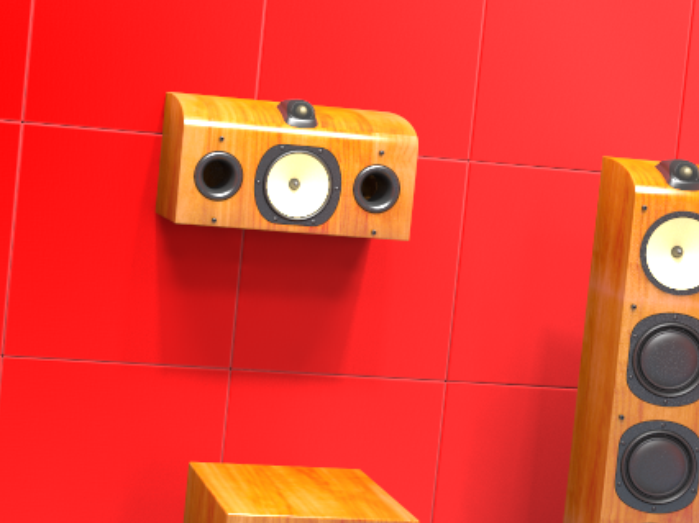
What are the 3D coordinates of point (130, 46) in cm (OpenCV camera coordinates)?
(-46, -46, 304)

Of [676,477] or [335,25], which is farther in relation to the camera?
[335,25]

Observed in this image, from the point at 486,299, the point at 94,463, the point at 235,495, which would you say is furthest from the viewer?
the point at 486,299

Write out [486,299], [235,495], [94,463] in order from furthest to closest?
[486,299] > [94,463] > [235,495]

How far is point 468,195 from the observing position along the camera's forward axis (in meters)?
3.31

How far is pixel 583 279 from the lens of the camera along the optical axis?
11.2 ft

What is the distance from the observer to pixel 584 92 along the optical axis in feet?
11.0

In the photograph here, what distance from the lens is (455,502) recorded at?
3396 millimetres

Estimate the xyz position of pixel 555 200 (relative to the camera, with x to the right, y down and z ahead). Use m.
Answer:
(0.46, -0.14, 3.38)

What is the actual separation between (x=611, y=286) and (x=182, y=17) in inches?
40.9

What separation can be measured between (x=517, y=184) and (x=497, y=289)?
0.79 ft

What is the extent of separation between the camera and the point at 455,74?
327cm

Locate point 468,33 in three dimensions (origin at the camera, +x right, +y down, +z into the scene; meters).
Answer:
(0.26, -0.51, 3.26)

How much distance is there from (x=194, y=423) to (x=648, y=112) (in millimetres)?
1256

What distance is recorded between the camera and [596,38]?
3356 millimetres

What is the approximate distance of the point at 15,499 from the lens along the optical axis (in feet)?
10.1

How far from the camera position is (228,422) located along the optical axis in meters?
3.21

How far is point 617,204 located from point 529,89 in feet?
1.53

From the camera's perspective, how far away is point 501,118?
3.31 meters

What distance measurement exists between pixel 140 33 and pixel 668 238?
3.76 feet

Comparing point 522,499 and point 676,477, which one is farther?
point 522,499

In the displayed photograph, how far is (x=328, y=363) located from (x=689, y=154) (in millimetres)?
971
